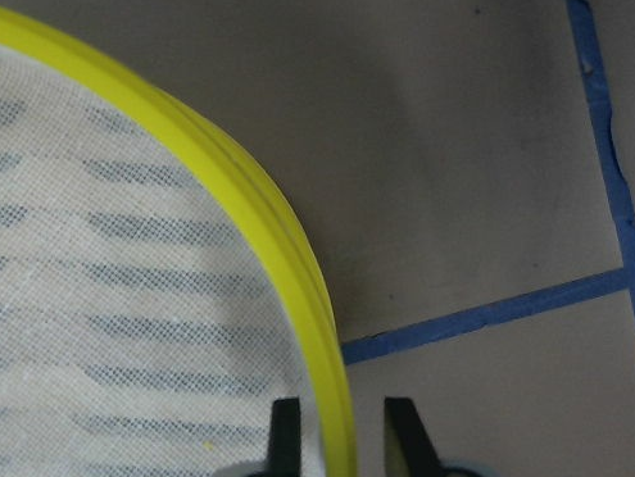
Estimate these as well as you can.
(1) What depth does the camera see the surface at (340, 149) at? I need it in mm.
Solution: 248 mm.
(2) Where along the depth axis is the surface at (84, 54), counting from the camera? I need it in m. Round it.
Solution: 0.13 m.
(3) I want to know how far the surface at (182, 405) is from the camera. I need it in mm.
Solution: 169 mm.
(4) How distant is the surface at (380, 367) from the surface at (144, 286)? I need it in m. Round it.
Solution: 0.13 m.
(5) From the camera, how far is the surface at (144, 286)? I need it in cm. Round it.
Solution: 16 cm.
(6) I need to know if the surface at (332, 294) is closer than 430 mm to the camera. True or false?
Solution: True.
